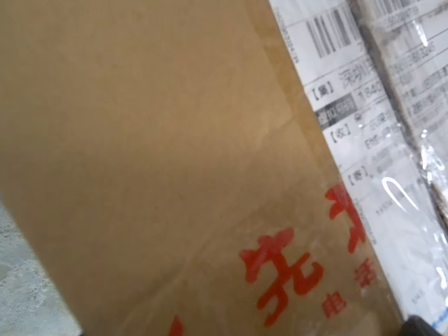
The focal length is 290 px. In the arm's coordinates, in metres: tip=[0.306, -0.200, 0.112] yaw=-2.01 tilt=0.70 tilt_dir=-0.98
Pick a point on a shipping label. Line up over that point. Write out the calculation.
Shipping label: pixel (402, 87)
Going straight down, the gripper lands at: (254, 334)
Error right in the image ≈ 0.050 m
Error up in the image ≈ 0.078 m
Image right, in the arm's axes = (cos(yaw), sin(yaw)) = (cos(-2.01), sin(-2.01)) = (-0.425, -0.905)
Image up, in the arm's axes = (-sin(yaw), cos(yaw)) = (0.905, -0.425)
Move = error right × image right + error up × image up = 0.050 × (-0.425, -0.905) + 0.078 × (0.905, -0.425) = (0.049, -0.078) m
Goal = tip + move = (0.306, -0.200) + (0.049, -0.078) = (0.355, -0.278) m
Length of the move = √(0.049² + (-0.078)²) = 0.092 m
Lined up before the move (within 0.02 m)? 0.092 ≥ 0.02, so no
